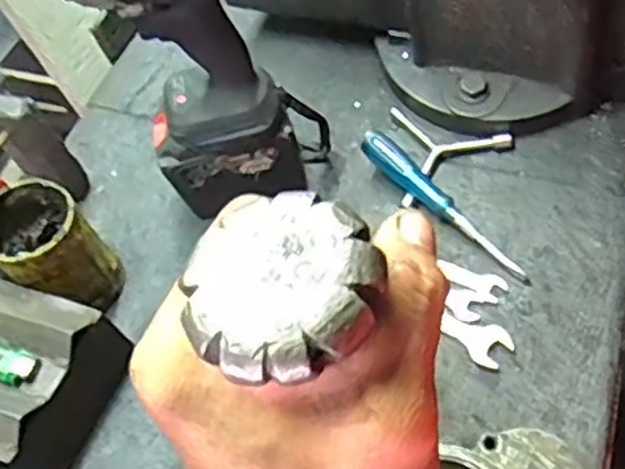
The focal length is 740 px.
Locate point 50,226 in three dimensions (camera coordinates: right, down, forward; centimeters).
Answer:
(-21.9, -0.8, 68.8)

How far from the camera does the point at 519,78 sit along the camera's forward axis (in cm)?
69.4

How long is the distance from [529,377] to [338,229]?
1.507ft

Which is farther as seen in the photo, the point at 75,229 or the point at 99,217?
the point at 99,217

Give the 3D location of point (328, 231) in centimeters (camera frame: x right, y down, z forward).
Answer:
(0.5, -0.1, 18.6)

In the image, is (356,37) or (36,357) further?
(356,37)

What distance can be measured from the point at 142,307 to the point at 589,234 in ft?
1.338

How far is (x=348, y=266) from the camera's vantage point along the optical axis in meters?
0.181

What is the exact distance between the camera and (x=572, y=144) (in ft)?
2.277

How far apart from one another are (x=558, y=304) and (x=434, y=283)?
1.507ft

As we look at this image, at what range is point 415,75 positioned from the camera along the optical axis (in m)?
0.738

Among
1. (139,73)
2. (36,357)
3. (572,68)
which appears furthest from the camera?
(139,73)

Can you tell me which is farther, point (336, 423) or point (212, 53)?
point (212, 53)

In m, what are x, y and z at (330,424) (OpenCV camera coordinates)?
(0.006, 0.048, 0.190)

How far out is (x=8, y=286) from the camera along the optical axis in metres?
0.639

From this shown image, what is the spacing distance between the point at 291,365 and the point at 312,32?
26.82 inches

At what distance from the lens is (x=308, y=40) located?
818mm

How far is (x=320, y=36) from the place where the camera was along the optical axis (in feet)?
2.659

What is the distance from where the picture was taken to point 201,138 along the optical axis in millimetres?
637

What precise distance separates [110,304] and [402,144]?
1.009 ft

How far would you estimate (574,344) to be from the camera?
1.960 feet

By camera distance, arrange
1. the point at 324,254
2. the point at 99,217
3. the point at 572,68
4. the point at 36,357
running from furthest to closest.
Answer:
the point at 99,217, the point at 572,68, the point at 36,357, the point at 324,254

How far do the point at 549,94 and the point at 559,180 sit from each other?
0.279 feet
